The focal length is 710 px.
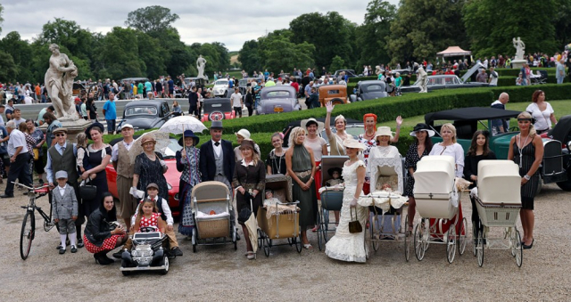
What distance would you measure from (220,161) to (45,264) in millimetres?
2976

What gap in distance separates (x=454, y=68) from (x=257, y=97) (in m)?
23.6

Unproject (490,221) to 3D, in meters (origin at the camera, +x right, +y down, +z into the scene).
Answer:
(2.62, 0.90, 9.08)

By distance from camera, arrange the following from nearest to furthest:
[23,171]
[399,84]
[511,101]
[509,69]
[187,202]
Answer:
[187,202] < [23,171] < [511,101] < [399,84] < [509,69]

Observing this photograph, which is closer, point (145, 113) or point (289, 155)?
point (289, 155)

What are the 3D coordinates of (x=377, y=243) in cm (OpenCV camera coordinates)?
(132, 133, 1019)

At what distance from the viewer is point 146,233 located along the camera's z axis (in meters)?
9.74

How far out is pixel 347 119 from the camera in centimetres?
1627

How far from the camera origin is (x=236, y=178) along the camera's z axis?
10430 mm

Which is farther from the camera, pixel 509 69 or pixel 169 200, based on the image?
pixel 509 69

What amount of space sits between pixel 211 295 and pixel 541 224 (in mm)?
5953

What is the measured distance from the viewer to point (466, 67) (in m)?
56.5

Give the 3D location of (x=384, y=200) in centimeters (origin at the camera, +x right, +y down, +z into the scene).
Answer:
(132, 67, 954)

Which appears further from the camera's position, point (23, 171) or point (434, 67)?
point (434, 67)

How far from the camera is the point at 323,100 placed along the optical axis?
104 feet

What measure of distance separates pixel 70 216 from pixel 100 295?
2615mm

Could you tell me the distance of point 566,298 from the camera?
7898mm

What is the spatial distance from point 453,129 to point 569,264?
2372 mm

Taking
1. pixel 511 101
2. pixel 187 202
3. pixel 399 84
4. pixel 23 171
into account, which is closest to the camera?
pixel 187 202

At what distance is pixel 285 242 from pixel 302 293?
2.59m

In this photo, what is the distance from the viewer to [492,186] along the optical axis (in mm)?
8977

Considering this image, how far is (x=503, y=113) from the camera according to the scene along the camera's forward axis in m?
14.4

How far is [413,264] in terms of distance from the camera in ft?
31.4
